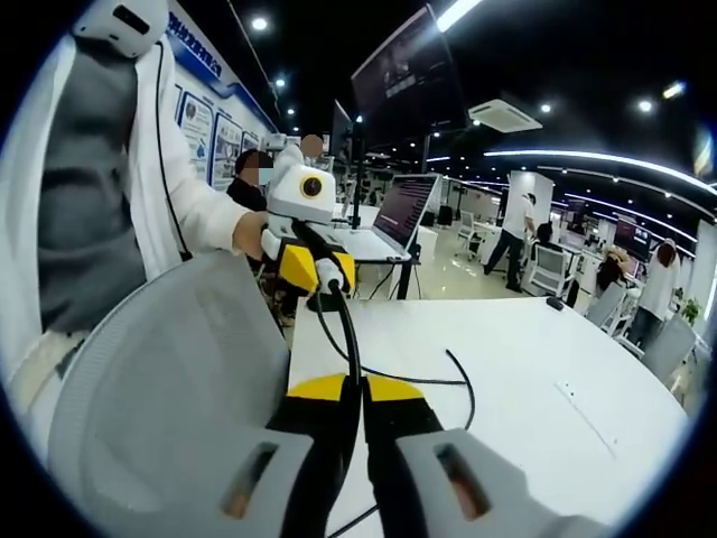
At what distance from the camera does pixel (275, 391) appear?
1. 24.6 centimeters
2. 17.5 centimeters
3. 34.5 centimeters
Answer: 3.
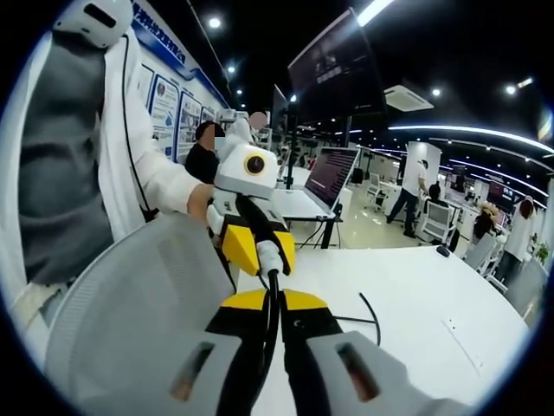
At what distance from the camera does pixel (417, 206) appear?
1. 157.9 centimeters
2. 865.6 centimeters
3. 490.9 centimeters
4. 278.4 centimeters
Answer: 4.
